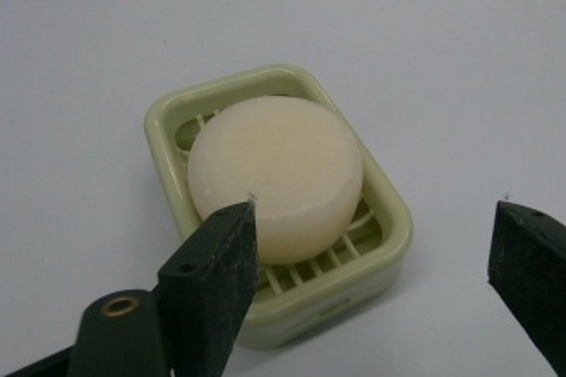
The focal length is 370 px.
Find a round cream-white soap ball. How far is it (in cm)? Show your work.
Location: (275, 149)
Edges: (208, 122), (347, 223)
Size in the image = √((347 − 208)² + (223 − 122)²) = 172 px
True size ≈ 6.8 cm
Distance = focal length × true size ÷ size in the image = 370 × 6.8 ÷ 172 = 14.6 cm
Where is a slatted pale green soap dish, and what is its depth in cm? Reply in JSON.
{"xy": [313, 288], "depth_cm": 13.1}
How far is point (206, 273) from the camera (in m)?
0.07
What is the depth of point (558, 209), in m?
0.19
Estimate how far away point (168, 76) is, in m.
0.23
